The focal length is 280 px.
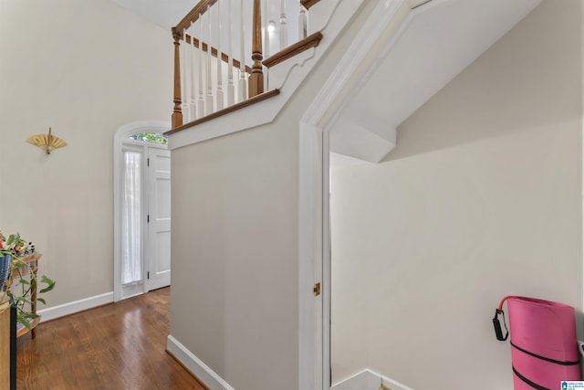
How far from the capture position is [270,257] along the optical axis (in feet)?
4.88

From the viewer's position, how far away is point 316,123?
126 centimetres

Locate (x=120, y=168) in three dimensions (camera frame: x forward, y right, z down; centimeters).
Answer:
(340, -211, -33)

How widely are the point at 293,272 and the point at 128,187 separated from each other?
10.3ft

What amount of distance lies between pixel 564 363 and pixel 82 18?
193 inches

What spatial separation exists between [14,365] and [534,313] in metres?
2.20

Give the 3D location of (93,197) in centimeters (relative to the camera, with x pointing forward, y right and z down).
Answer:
(318, -229, 3)

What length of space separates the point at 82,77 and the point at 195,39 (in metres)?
1.65

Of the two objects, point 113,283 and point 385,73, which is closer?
point 385,73

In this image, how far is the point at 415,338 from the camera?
187 cm

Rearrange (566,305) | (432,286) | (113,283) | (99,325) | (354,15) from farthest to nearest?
1. (113,283)
2. (99,325)
3. (432,286)
4. (566,305)
5. (354,15)

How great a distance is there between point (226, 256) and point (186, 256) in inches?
21.7

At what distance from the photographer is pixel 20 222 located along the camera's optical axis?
2.70 m

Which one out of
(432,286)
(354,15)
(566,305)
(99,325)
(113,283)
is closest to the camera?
(354,15)

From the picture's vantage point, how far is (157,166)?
3.87 metres

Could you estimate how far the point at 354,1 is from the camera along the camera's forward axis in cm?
109

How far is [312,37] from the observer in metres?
1.22

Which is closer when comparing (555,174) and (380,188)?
(555,174)

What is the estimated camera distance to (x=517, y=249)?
1.48 metres

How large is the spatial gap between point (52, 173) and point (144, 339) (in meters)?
1.98

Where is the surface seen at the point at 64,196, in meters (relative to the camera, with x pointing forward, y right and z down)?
(2.98, -2.47, 0.02)

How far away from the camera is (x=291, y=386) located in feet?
4.43

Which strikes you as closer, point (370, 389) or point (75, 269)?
point (370, 389)
